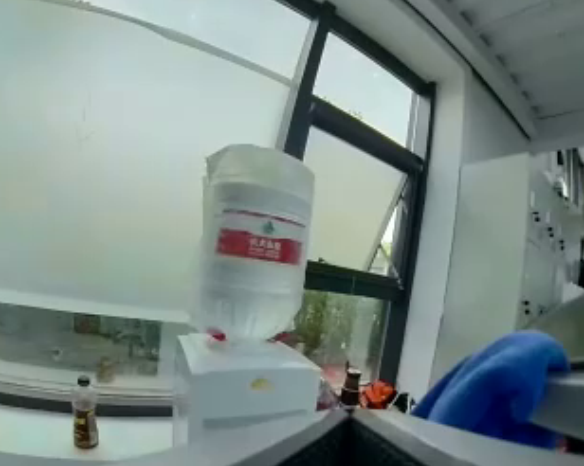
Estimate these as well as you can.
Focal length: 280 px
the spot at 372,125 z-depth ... 170.1cm
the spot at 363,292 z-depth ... 151.0cm
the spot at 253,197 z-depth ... 62.4cm
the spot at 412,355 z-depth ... 146.6cm
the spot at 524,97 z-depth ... 191.3cm
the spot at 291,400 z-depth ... 57.8cm
